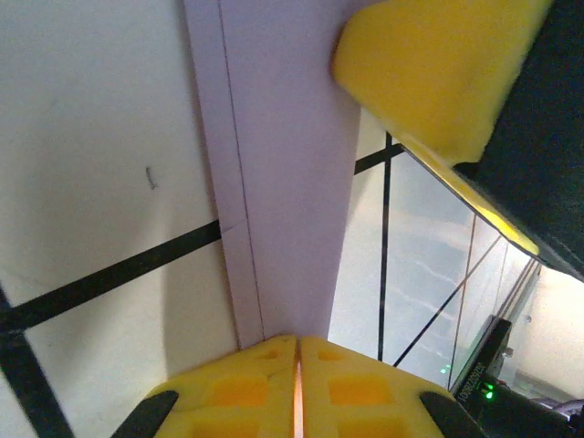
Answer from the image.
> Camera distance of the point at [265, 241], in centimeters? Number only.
8
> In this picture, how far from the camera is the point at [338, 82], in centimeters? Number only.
8
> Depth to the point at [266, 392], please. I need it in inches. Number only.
3
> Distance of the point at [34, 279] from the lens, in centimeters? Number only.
5
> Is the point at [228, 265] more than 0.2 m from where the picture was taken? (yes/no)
no
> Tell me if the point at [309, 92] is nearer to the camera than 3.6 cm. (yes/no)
no
